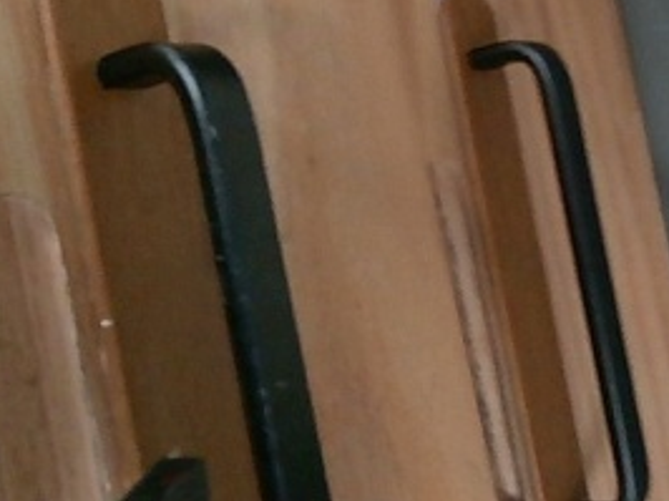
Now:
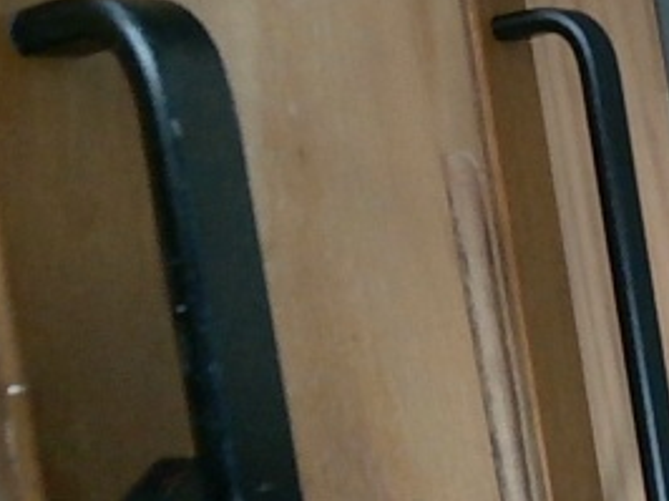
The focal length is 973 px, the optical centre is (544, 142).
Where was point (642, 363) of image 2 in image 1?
[606, 335]
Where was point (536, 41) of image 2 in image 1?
[508, 69]
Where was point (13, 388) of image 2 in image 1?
[105, 322]
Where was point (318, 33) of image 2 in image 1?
[321, 68]
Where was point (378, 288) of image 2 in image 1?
[376, 268]
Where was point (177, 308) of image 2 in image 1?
[218, 261]
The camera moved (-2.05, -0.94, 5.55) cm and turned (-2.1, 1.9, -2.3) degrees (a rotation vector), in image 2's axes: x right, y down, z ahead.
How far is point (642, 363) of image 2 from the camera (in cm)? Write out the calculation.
In image 1: (606, 335)
Lens distortion: small
Without the rotation = (606, 335) rotated by (2.1, -1.9, 2.3) degrees = (566, 300)
Disparity in x = 566 - 642 = -76 px
Pixels from centre = 566 - 544 = 22 px
Depth = (focal length * move right - pixels from centre * move ahead) / disparity = (973 * (-2.05) - 22 * 5.55) / (-76) = (-1994.65 - 122.1) / (-76) = -2116.75 / (-76) = 27.9 cm
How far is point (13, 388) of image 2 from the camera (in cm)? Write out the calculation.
In image 1: (105, 322)
Lens distortion: small
Without the rotation = (105, 322) rotated by (2.1, -1.9, 2.3) degrees = (62, 269)
Disparity in y = 269 - 388 = -119 px
Pixels from centre = 269 - 142 = 127 px
Depth = (focal length * move down - pixels from centre * move ahead) / disparity = (973 * (-0.94) - 127 * 5.55) / (-119) = (-914.62 - 704.85) / (-119) = -1619.47 / (-119) = 13.6 cm
